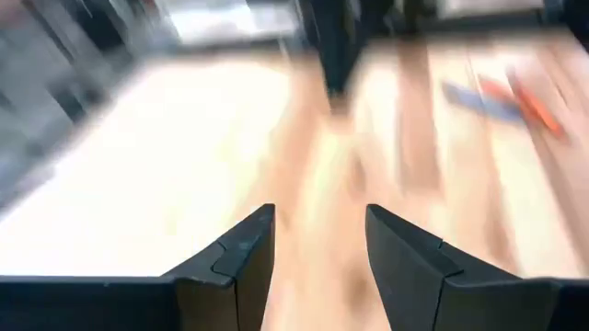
Between the surface at (x=498, y=71) and the surface at (x=292, y=56), the object deeper in the scene is the surface at (x=292, y=56).
Between the surface at (x=418, y=199) and the surface at (x=332, y=288), the object deeper in the scene is the surface at (x=418, y=199).
The 3D distance between the surface at (x=332, y=288) and the surface at (x=518, y=50) comes to forty-two centimetres.
